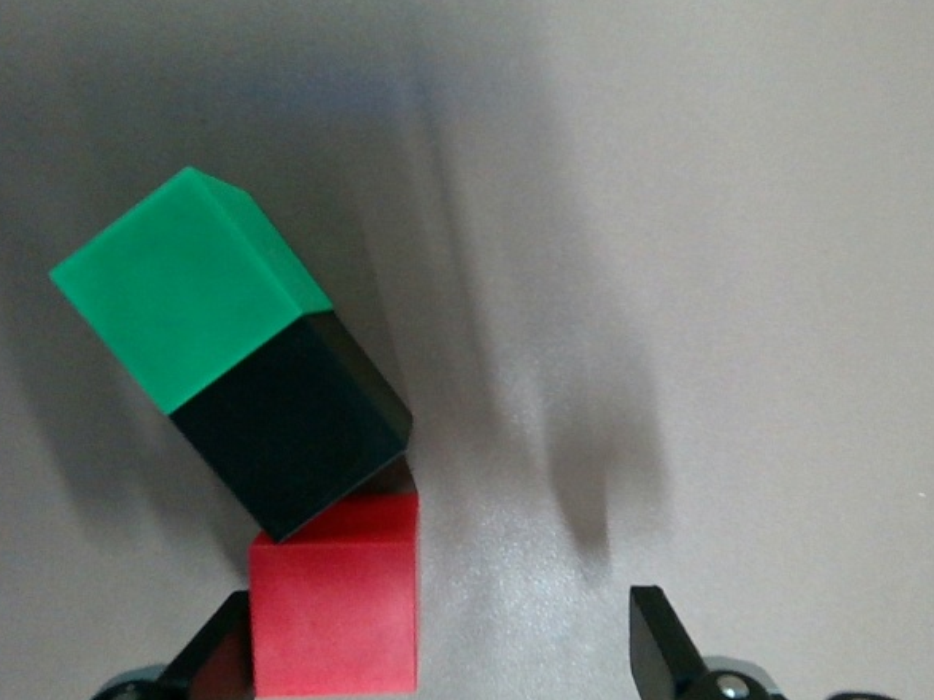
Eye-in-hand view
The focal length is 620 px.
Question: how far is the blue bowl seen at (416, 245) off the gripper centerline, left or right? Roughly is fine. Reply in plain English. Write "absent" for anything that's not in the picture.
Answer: absent

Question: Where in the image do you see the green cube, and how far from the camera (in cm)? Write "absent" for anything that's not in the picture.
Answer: (183, 295), 12 centimetres

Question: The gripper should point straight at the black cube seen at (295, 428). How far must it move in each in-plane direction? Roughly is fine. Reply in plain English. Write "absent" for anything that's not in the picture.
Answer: 3 centimetres left and 5 centimetres up in the gripper's frame.

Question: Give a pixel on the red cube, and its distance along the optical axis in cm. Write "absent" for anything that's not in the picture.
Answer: (334, 613), 13 centimetres

